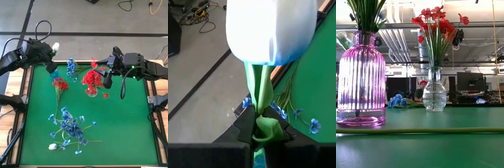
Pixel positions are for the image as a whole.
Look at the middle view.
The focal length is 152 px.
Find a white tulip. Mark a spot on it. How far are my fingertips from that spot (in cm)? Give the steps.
Where the fingertips would meet: pixel (256, 111), depth ≈ 11.0 cm
White tulip: pixel (270, 29), depth ≈ 7.4 cm
Forward = object depth − fingertip depth = 7.4 − 11.0 = -3.6 cm
Right of the fingertips ≈ 0.4 cm
Down from the fingertips ≈ -4.7 cm
Distance = √(forward² + right² + down²) = √((-3.6)² + 0.4² + (-4.7)²) = 5.9 cm
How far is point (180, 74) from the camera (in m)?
1.92
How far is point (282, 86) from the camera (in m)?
0.47
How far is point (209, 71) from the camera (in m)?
1.79
